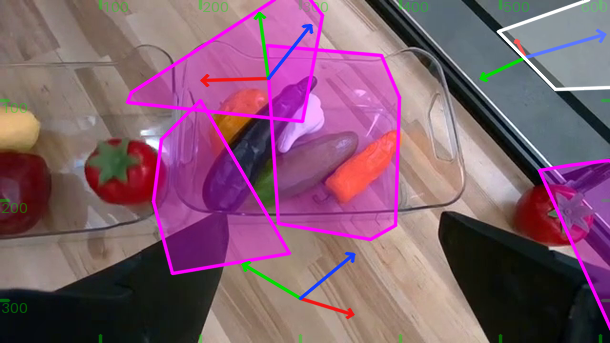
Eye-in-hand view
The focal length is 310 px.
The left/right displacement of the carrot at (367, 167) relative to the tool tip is 5.3 cm to the right.
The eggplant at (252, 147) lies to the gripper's left.
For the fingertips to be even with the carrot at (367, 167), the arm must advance 23.3 cm.
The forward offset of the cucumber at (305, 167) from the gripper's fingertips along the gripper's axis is 21.9 cm.
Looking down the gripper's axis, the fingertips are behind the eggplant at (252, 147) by 18.7 cm.
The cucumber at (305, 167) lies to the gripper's left.
